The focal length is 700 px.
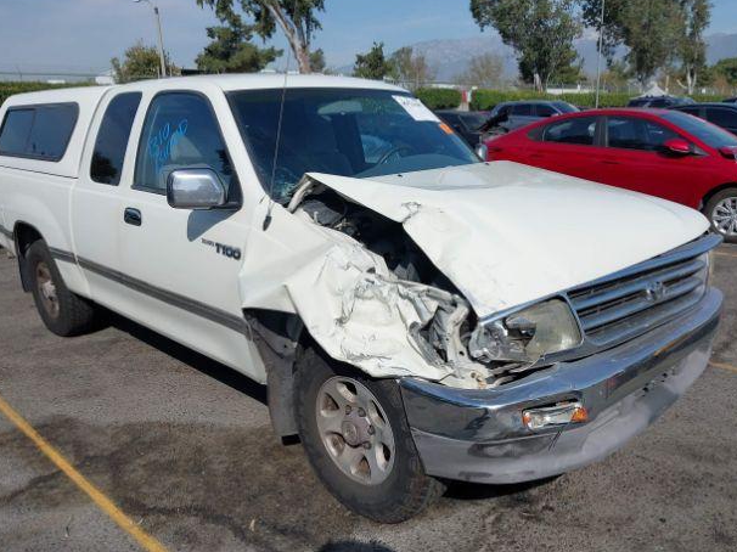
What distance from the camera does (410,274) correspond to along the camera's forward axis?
2.94 m

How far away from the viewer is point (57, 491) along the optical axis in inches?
136

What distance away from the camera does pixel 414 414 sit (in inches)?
103

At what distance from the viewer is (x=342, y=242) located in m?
2.96

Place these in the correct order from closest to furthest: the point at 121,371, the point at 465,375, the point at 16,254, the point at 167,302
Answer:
the point at 465,375, the point at 167,302, the point at 121,371, the point at 16,254

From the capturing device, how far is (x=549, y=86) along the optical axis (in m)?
56.1

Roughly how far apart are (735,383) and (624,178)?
490 centimetres

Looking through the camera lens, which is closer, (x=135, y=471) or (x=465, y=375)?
(x=465, y=375)

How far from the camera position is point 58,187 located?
16.1 feet

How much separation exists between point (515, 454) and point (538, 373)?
31cm

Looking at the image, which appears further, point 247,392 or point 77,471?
point 247,392

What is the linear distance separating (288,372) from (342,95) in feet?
6.09

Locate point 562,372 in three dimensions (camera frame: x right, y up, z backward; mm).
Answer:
(722, -360, -2617)

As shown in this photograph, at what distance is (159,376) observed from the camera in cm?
483

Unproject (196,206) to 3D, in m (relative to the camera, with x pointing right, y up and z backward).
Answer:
(-0.81, 0.33, -3.30)

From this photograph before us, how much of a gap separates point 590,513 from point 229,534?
1.59 meters

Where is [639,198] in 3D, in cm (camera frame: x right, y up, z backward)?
(137, 39, -358)

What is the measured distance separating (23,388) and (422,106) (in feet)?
10.8

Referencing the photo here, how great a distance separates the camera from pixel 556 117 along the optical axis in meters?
9.86

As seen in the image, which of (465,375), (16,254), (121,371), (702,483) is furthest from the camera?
(16,254)

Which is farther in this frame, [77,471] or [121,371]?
[121,371]

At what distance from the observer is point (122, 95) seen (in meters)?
4.56

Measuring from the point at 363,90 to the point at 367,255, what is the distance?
1.85m
